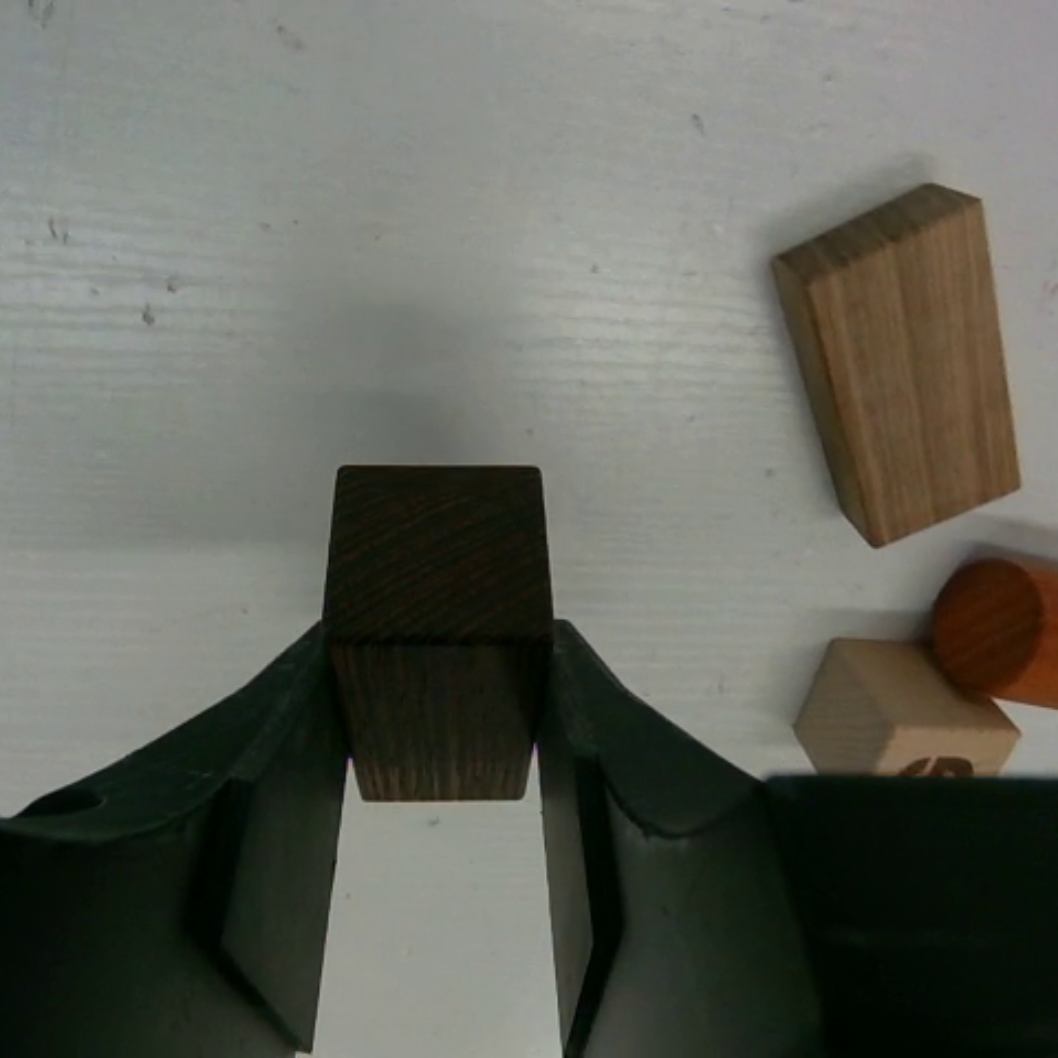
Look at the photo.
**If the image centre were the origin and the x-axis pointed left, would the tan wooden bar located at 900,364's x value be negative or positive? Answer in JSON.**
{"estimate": "negative"}

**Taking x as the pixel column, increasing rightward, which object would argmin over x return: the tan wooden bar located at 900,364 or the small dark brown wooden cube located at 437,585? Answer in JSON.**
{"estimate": "the small dark brown wooden cube"}

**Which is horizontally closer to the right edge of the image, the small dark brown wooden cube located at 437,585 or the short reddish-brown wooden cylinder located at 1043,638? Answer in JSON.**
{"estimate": "the short reddish-brown wooden cylinder"}

